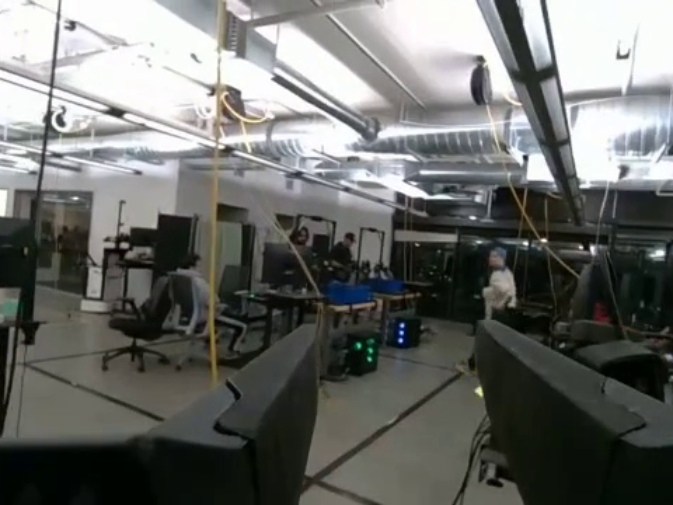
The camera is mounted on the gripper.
Distance from camera to the point at (641, 201) minus distance to the point at (17, 285): what is it?
2.91m.

Tell me which of the point at (421, 44) and the point at (313, 348) sits nearer to the lens.
The point at (313, 348).

camera to the point at (641, 199) distance pls
5.34m.

Please report the distance between the lens and the point at (613, 427).
0.06m.

Tell me how far it is between the point at (313, 348) and the point at (17, 285).
2.88m.

Along the viewing direction, how far away is the point at (548, 100)?
2.34m.

